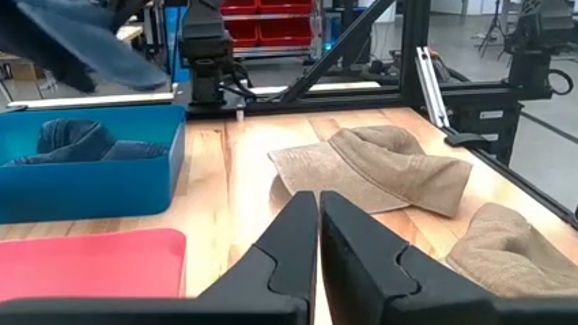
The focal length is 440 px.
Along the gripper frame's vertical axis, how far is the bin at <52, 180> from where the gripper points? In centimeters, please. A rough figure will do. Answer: down: 14
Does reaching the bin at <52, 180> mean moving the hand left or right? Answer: left
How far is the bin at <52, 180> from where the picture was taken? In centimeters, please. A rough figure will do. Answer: 45
